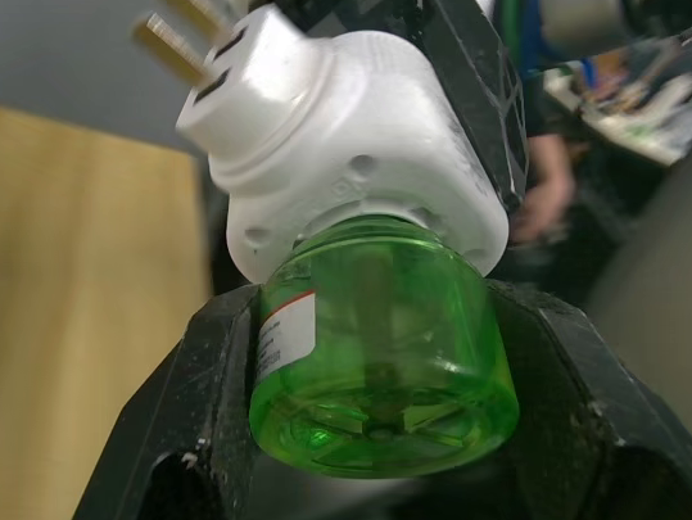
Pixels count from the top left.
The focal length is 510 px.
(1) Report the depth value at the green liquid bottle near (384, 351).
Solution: 6.7 cm, roughly.
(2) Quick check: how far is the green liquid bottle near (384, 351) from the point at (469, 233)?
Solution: Best guess: 4.5 cm.
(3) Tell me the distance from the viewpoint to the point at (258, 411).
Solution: Roughly 7.1 cm.
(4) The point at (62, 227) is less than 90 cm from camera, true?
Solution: yes
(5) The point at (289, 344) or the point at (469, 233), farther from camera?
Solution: The point at (469, 233) is farther.
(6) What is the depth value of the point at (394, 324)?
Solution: I'd estimate 7.0 cm.
